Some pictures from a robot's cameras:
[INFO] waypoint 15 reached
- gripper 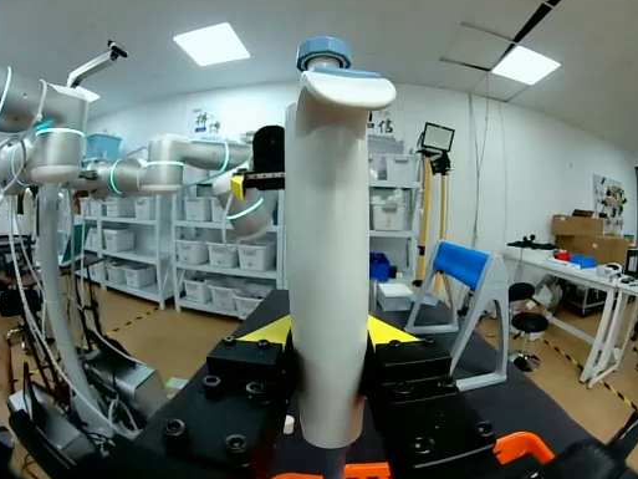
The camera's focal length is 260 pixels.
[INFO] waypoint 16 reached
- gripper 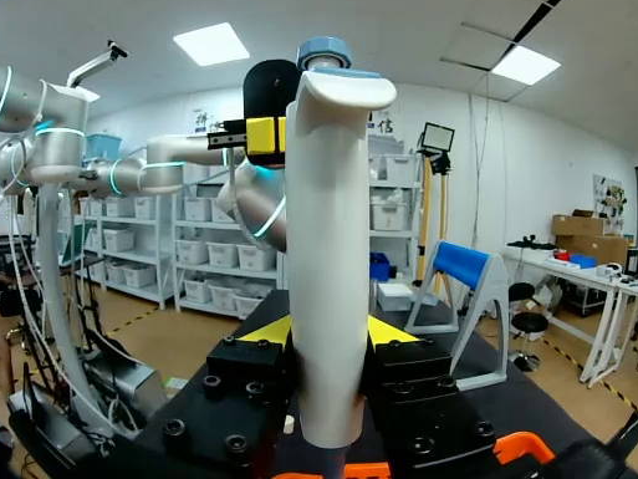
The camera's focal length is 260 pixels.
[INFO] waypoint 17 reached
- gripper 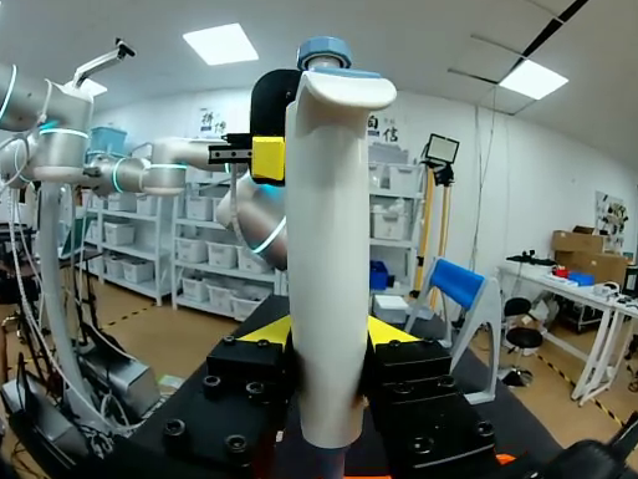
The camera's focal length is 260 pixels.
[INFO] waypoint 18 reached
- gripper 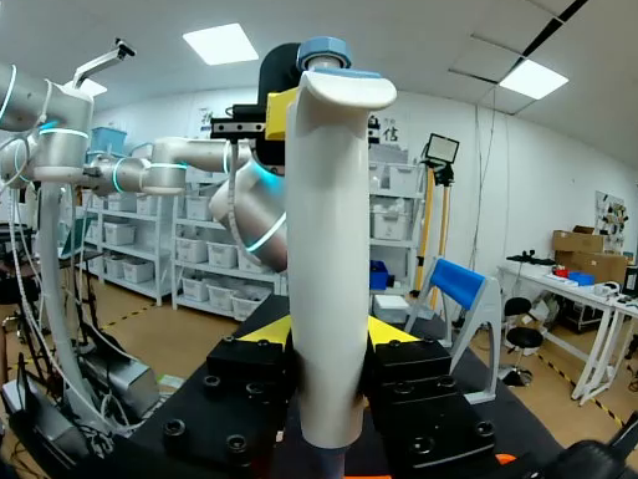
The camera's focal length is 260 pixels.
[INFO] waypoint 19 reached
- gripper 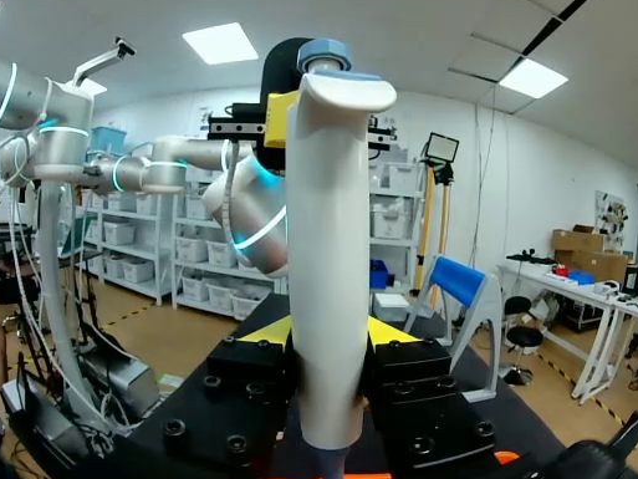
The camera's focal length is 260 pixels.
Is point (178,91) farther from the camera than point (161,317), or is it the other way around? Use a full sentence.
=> From the camera's viewpoint, the farther of point (178,91) and point (161,317) is point (178,91).
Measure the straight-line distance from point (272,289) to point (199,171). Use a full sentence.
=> Taking depth into account, point (272,289) and point (199,171) are 137cm apart.
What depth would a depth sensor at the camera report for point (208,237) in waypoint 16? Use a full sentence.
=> Relative to the camera, point (208,237) in waypoint 16 sits at a depth of 288cm.
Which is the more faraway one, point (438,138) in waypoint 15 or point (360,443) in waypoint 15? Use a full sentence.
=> Between point (360,443) in waypoint 15 and point (438,138) in waypoint 15, the one that lies farther from the camera is point (438,138) in waypoint 15.
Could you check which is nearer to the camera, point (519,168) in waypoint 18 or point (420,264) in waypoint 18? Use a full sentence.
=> Between point (519,168) in waypoint 18 and point (420,264) in waypoint 18, the one that comes first in depth is point (420,264) in waypoint 18.
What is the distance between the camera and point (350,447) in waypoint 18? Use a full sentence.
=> The scene depth at point (350,447) in waypoint 18 is 31cm.
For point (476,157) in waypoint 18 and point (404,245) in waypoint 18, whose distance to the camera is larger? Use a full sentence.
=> Comparing point (476,157) in waypoint 18 with point (404,245) in waypoint 18, the object at greater depth is point (476,157) in waypoint 18.
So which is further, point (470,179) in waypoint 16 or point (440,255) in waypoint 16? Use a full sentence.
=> Of the two, point (470,179) in waypoint 16 and point (440,255) in waypoint 16, the farther is point (470,179) in waypoint 16.
